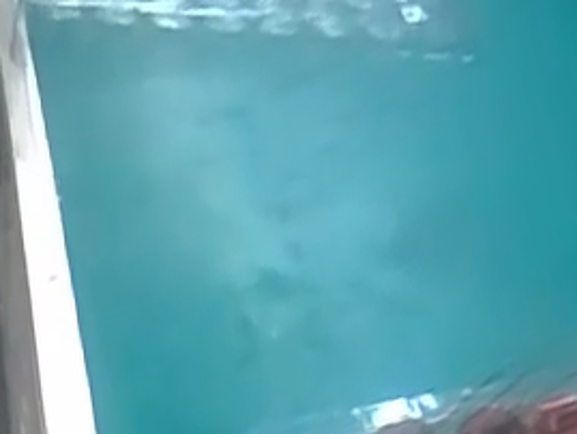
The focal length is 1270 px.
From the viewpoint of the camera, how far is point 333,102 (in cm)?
75.2

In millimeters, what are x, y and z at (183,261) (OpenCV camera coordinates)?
(-46, 19, 556)

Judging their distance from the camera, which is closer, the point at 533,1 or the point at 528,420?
the point at 528,420

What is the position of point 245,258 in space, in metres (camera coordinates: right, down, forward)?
(-0.019, 0.019, 0.572)

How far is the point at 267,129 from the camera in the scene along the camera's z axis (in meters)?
0.694

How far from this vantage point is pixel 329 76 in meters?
0.782

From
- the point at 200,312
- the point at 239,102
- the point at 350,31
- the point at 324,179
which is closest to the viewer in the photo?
the point at 200,312

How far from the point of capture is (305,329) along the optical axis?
1.773 ft

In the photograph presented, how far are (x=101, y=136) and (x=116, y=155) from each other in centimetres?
2.1

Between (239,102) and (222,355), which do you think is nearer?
(222,355)

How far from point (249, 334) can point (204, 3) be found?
34.2cm

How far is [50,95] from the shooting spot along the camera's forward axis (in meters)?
0.667

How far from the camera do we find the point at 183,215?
1.938ft

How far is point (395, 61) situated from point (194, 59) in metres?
0.128

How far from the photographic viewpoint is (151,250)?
56.4 cm

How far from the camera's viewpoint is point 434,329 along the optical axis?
554 mm

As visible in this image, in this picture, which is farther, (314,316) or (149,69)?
(149,69)

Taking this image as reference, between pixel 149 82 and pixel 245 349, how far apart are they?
26.2cm

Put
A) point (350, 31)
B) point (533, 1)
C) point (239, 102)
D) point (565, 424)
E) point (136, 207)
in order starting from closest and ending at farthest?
point (565, 424)
point (136, 207)
point (239, 102)
point (350, 31)
point (533, 1)

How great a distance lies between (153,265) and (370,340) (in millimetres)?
100

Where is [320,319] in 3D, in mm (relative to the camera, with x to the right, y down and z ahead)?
(14, 43, 547)

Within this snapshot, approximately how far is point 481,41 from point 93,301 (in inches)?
15.47

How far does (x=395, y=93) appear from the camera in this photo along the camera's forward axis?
76.7 cm
